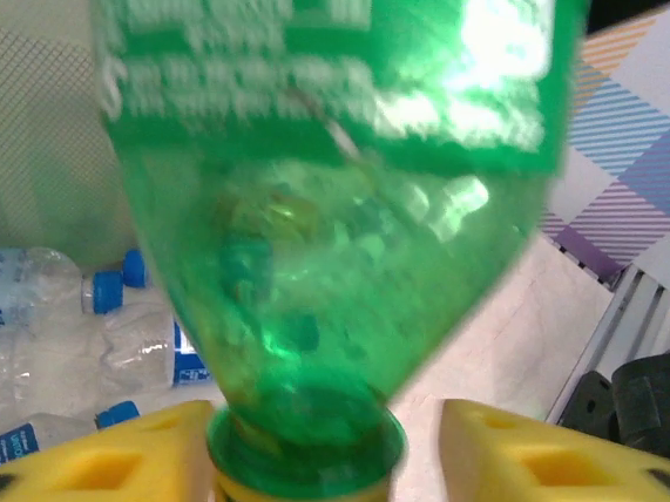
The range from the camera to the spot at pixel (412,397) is 39.5 centimeters.
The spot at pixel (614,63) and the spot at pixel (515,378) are 37.4 centimeters apart.
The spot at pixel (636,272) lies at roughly 60.4 centimeters from the camera.
